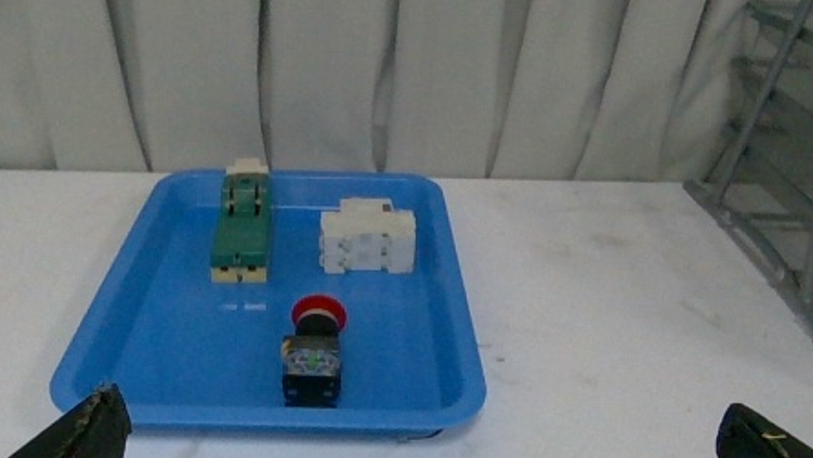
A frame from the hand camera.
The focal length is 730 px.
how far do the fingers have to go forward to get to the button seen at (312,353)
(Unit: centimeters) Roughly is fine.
In the gripper's forward direction, the gap from the tips to the button seen at (312,353) measures 28 cm.
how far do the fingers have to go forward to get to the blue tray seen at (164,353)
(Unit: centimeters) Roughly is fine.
In the gripper's forward direction, the gap from the tips to the blue tray seen at (164,353) measures 32 cm.
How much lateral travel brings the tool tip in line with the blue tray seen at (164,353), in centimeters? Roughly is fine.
I need to move sideways to line up with the blue tray seen at (164,353), and the move is 13 cm left.
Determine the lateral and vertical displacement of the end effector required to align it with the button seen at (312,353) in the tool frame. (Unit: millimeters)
In the gripper frame, pointing the fingers straight at the button seen at (312,353) calls for a shift of 28 mm left and 217 mm down.
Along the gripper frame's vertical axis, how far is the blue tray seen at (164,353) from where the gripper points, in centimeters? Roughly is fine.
For the arm to point straight at the blue tray seen at (164,353), its up/down shift in the end effector's frame is 25 cm down.
